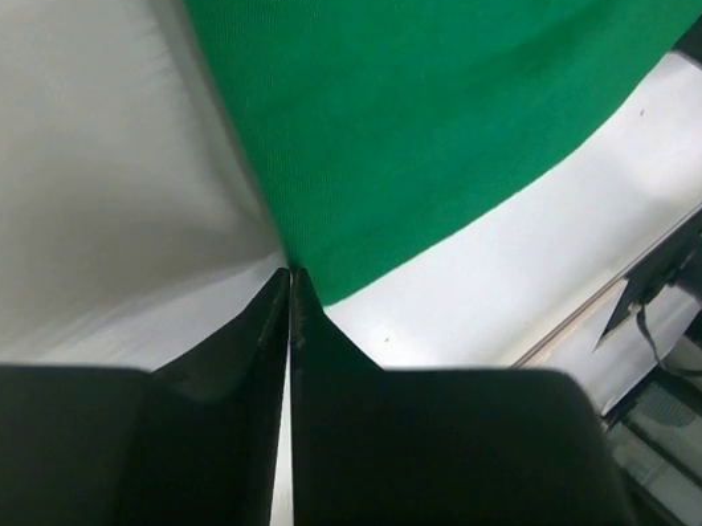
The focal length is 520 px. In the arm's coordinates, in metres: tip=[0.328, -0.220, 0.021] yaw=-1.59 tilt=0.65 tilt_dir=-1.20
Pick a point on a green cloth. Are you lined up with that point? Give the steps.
Green cloth: pixel (413, 51)
Spot straight below the gripper: (268, 255)
Offset right in the picture ≈ 0.043 m
Offset up in the picture ≈ 0.056 m
Picture right, in the arm's axes = (cos(yaw), sin(yaw)) = (cos(-1.59), sin(-1.59)) = (-0.019, -1.000)
Picture up, in the arm's axes = (-sin(yaw), cos(yaw)) = (1.000, -0.019)
Move = offset right × picture right + offset up × picture up = 0.043 × (-0.019, -1.000) + 0.056 × (1.000, -0.019) = (0.055, -0.044) m
Goal = tip + move = (0.328, -0.220) + (0.055, -0.044) = (0.383, -0.264) m
Distance to move = √(0.055² + (-0.044)²) = 0.070 m
Lined up (within 0.02 m)? 0.070 ≥ 0.02, so no
